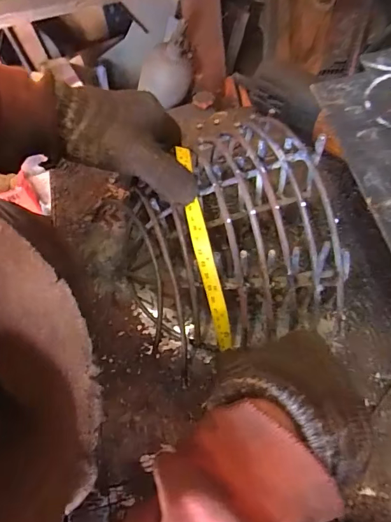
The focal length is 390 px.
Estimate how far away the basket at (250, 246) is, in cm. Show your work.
Edge pixels: (188, 114), (188, 372)
True span ≈ 22.8 cm
Apparent span = 372 - 114 = 258 px
Distance = focal length * true span / apparent span = 390 * 22.8 / 258 = 34.5 cm
